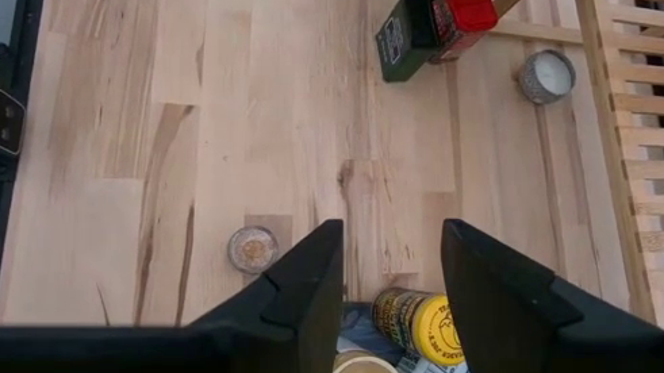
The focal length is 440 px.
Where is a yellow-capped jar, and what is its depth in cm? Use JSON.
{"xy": [413, 318], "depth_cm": 32.1}
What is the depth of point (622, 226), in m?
0.325
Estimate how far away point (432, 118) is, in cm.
48.4
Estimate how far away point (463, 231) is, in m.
0.098
